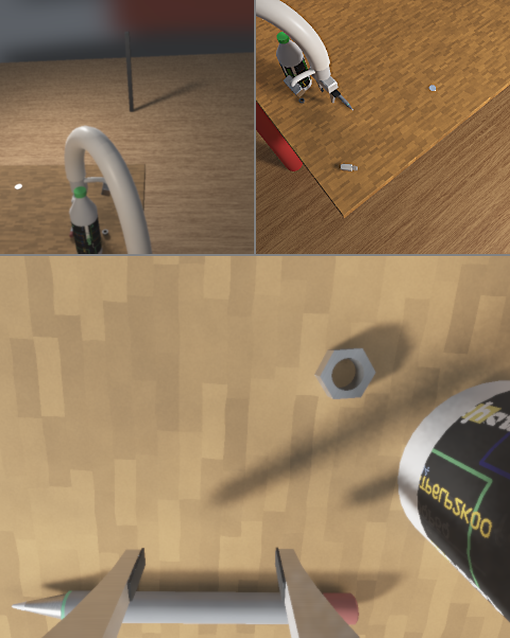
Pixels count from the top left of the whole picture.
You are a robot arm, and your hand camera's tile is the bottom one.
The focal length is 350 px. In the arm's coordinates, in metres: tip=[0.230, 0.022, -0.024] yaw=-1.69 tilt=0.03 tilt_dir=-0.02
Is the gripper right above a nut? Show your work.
Nut: pixel (359, 377)
Where the gripper would land: (212, 532)
Gap right in the image: about 0.052 m
Gap up in the image: about 0.063 m
Image right, in the arm's axes = (cos(yaw), sin(yaw)) = (cos(-1.69), sin(-1.69)) = (-0.119, -0.993)
Image up, in the arm's axes = (-sin(yaw), cos(yaw)) = (0.993, -0.119)
Move = gap right * image right + gap up * image up = 0.052 * (-0.119, -0.993) + 0.063 * (0.993, -0.119) = (0.056, -0.059) m
New position = tip + move = (0.230, 0.022) + (0.056, -0.059) = (0.286, -0.037) m
Distance to move = sqrt(0.056^2 + (-0.059)^2) = 0.081 m
Lined up (within 0.02 m)? 0.081 >= 0.02, so no
